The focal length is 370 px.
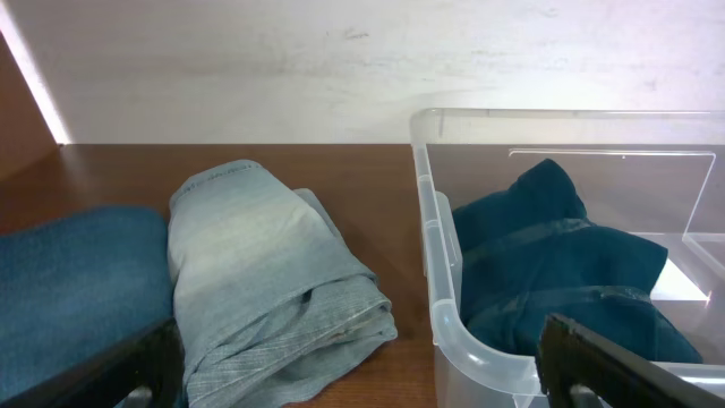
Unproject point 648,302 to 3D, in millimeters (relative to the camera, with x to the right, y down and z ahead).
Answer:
(182, 62, 233)

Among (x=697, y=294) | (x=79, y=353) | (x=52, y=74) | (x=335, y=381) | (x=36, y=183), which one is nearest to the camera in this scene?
(x=79, y=353)

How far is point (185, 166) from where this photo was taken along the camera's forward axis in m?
0.56

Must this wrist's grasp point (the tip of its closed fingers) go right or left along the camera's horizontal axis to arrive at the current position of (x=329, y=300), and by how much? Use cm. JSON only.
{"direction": "left", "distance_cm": 2.4}

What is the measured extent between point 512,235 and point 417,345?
113 mm

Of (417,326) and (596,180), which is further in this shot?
(596,180)

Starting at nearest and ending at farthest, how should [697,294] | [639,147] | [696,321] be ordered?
[696,321] < [697,294] < [639,147]

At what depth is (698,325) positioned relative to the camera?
0.965 feet

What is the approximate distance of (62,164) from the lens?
1.877ft

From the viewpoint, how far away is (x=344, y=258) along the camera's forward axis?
29.1 centimetres

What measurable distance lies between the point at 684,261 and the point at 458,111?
0.884 feet

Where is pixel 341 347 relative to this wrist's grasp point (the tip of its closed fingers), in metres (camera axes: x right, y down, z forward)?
(-0.015, 0.070, 0.172)

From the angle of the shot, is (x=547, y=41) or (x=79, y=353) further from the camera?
(x=547, y=41)

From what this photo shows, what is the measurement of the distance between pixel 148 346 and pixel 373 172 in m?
0.47

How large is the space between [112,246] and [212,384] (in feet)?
0.52

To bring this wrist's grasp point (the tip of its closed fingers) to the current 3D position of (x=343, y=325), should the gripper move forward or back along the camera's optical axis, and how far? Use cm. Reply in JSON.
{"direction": "forward", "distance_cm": 16.3}

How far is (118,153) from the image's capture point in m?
0.61

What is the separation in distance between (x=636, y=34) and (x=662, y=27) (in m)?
0.03

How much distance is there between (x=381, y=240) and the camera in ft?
1.32

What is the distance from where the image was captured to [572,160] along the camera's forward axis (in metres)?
0.36

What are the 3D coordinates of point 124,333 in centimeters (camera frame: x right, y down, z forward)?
(-15.3, 8.2, 23.3)

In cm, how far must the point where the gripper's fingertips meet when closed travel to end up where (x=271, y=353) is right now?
17.2

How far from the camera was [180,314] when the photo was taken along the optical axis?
26.5 cm

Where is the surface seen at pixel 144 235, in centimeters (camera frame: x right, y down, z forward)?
(-19.5, 2.7, 32.5)

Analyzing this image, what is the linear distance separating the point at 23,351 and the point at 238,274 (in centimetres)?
13.0

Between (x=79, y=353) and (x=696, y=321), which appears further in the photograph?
(x=696, y=321)

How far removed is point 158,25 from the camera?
1.768 ft
